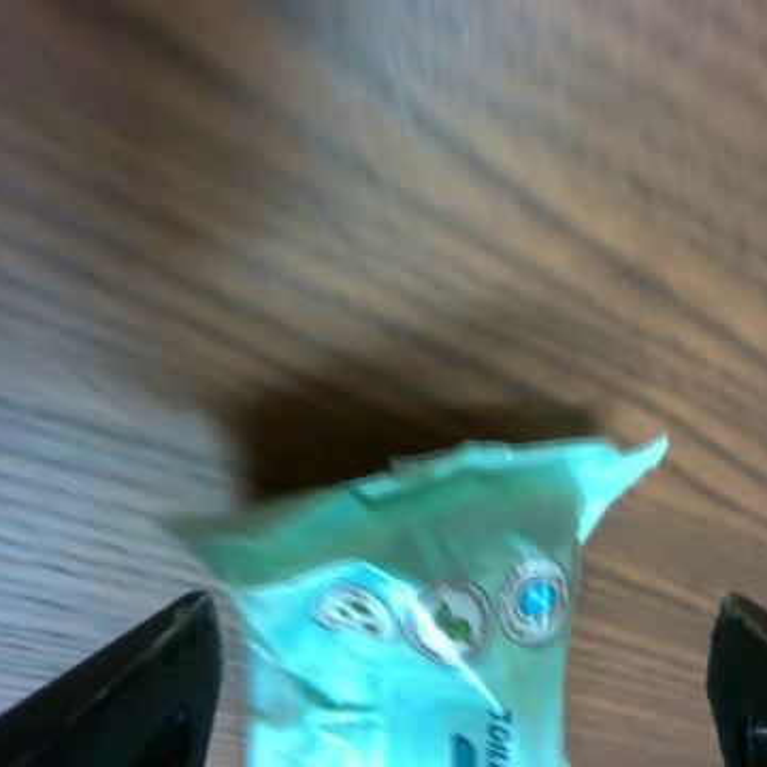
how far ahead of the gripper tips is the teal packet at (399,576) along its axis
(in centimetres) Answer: 0.9
